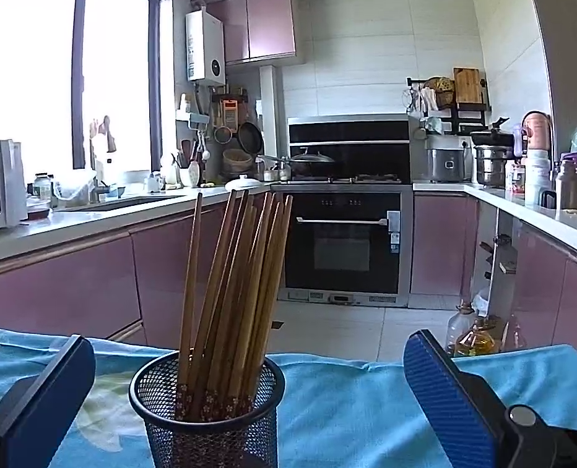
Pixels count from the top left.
**Question:** Work out how far the blue floral cloth @ (369,454) is from the camera's viewpoint.
Options: 0.16 m | 0.10 m | 0.25 m
**Answer:** 0.25 m

**Question:** What's the distance to pixel (551,61) from the camera position?
Options: 1.25 m | 1.94 m
**Answer:** 1.25 m

**Question:** 1.1 m — is pixel (450,245) closer than that to the camera?
Options: No | Yes
**Answer:** No

**Question:** Report the depth value at pixel (155,337).
Options: 5.11 m | 1.29 m | 2.57 m
**Answer:** 1.29 m

